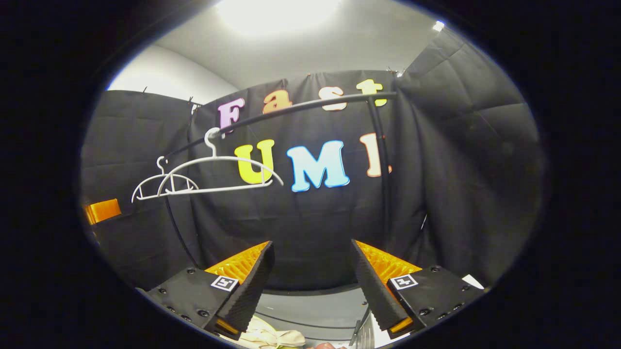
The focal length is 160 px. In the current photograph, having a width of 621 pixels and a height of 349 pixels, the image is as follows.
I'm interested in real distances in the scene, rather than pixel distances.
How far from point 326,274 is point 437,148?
1249 millimetres

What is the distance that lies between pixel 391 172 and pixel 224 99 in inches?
57.78

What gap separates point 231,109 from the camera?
1.023m

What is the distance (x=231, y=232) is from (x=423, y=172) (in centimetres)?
146.0

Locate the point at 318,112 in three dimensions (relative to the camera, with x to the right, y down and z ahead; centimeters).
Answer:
(4.8, -48.9, 93.6)

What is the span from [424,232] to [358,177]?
687 mm

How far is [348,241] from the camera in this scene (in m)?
0.953

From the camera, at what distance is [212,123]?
1.037 m

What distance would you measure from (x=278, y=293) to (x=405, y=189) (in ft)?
4.733

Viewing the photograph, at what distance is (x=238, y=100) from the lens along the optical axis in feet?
3.293

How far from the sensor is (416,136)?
841mm

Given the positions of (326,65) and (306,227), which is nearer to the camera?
(306,227)

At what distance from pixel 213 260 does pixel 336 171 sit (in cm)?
140.9

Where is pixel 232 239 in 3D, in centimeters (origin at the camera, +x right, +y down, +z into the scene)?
(-61.6, 53.9, 100.9)

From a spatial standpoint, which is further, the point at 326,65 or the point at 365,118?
the point at 326,65

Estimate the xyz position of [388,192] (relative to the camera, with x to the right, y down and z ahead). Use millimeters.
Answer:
(484, 103, 892)

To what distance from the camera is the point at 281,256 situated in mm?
990

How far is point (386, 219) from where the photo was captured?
90.9 centimetres

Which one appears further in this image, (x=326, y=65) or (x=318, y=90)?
(x=326, y=65)

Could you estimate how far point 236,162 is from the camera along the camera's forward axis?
100.7 centimetres

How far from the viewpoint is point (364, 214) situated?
0.927 m
